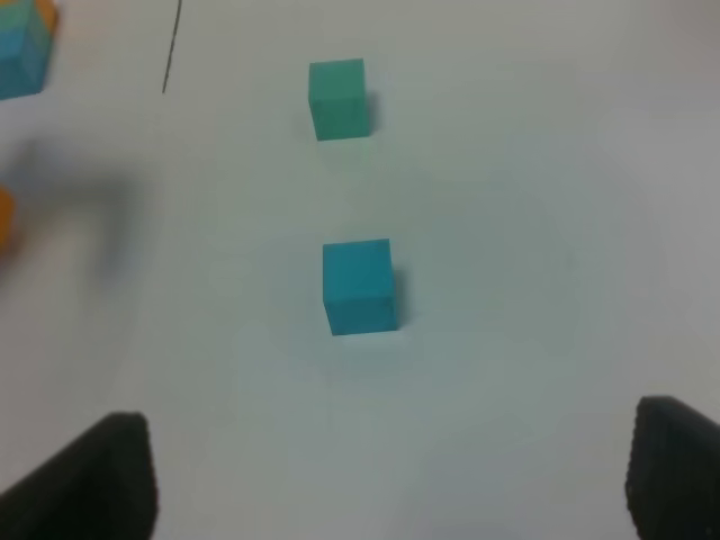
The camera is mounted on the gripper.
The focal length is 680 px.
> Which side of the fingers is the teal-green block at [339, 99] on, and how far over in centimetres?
left 1.6 centimetres
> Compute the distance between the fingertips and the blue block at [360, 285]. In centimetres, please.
about 26.1 centimetres
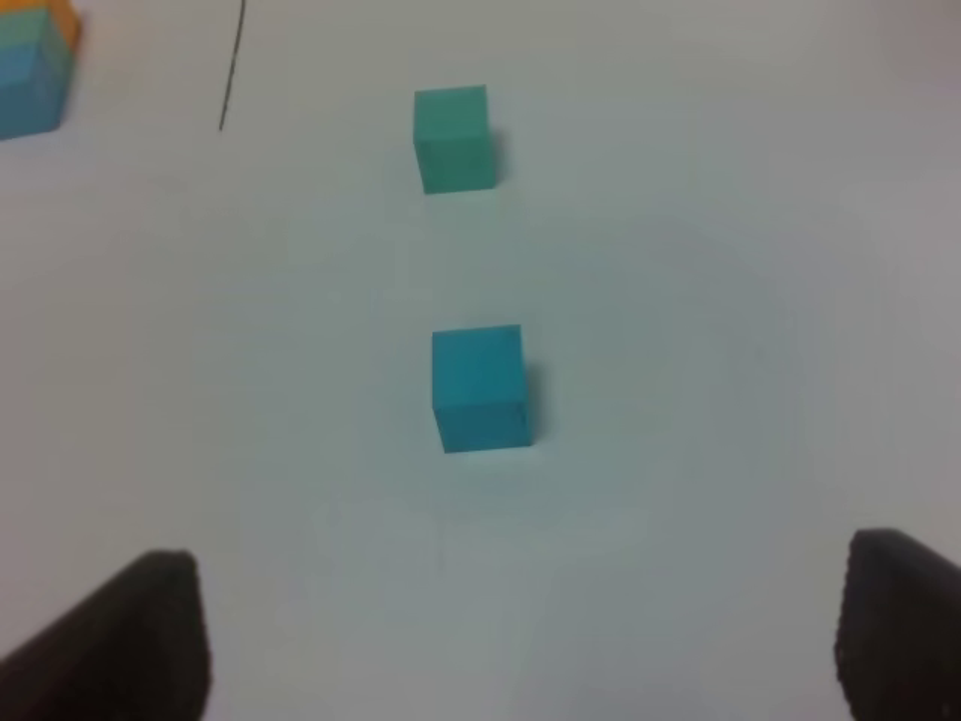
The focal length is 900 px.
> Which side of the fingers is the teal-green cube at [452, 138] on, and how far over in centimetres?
left 1.6 centimetres
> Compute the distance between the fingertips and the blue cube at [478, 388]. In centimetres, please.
about 26.3 centimetres
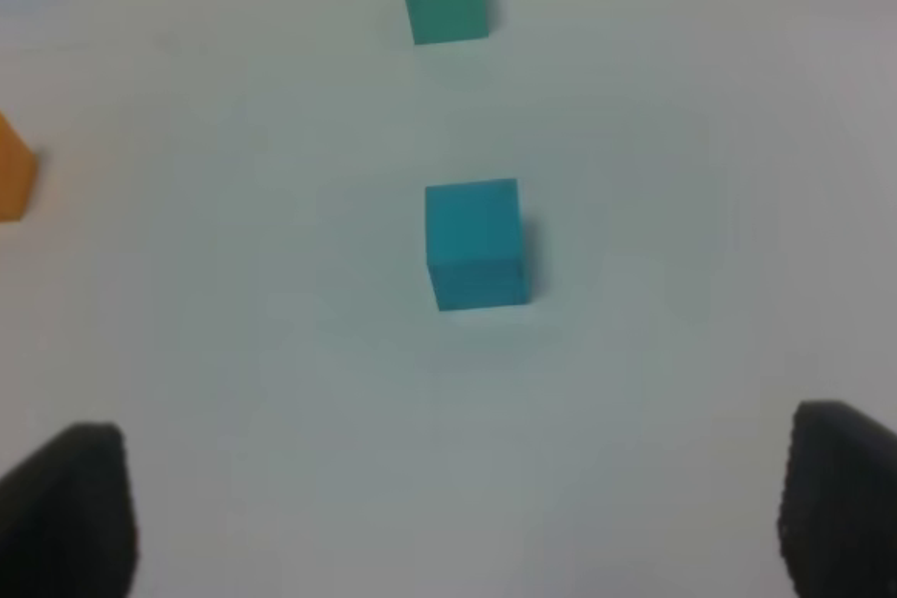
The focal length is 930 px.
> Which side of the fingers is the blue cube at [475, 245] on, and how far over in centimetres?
right 2.3 centimetres
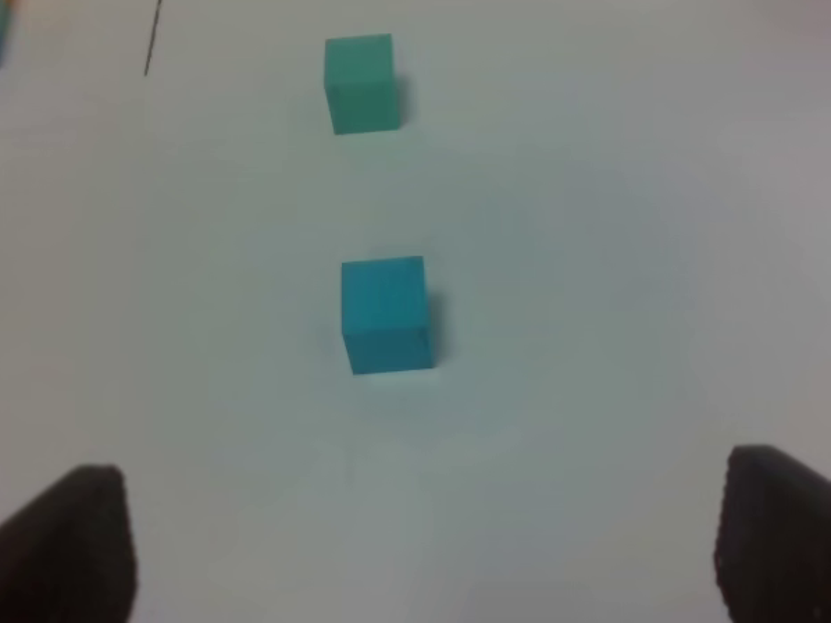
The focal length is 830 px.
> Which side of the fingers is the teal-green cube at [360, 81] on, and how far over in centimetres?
left 1.6 centimetres
